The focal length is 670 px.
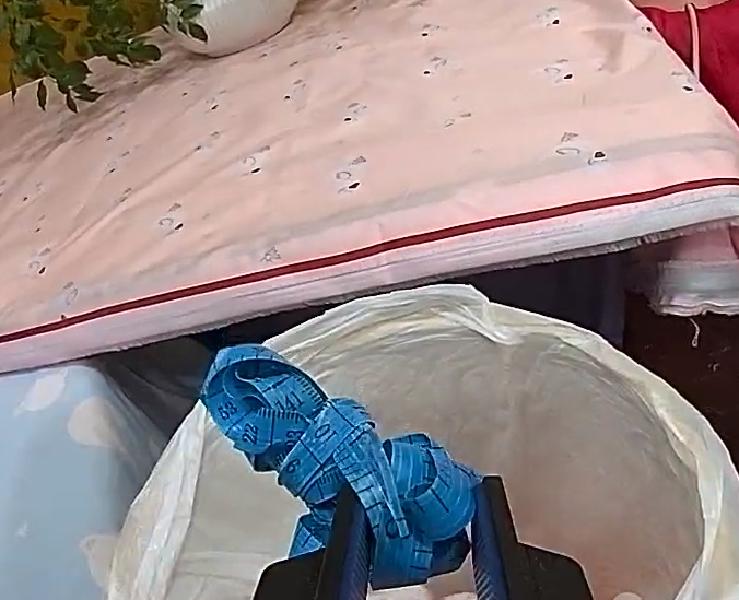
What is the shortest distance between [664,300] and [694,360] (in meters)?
0.272

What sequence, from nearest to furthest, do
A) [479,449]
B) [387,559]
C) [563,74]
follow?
[387,559] → [479,449] → [563,74]

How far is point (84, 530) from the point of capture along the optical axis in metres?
0.303

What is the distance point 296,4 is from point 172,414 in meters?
0.470

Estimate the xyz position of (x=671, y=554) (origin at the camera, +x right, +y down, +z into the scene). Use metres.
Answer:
(0.126, 0.106, 0.250)

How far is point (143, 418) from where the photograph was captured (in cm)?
42.7

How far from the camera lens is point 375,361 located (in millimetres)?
322

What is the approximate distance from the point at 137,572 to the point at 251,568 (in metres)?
0.071

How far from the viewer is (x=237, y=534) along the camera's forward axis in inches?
12.24

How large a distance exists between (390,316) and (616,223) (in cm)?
11.6

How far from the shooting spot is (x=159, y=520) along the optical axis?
0.900 feet

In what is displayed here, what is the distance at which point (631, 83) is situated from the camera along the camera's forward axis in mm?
381

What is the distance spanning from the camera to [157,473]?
11.26 inches

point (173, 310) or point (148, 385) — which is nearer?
point (173, 310)

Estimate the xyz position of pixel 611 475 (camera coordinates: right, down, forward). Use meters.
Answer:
(0.112, 0.081, 0.293)

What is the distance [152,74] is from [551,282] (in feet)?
1.930

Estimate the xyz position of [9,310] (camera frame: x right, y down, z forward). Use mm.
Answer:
(-251, 5, 425)

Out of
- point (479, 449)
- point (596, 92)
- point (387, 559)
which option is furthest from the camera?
point (596, 92)

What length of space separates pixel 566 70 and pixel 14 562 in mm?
450

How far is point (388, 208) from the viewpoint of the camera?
350mm

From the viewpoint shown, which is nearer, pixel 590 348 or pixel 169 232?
pixel 590 348

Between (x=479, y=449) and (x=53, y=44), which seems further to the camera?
(x=53, y=44)

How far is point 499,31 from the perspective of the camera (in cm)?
51.7
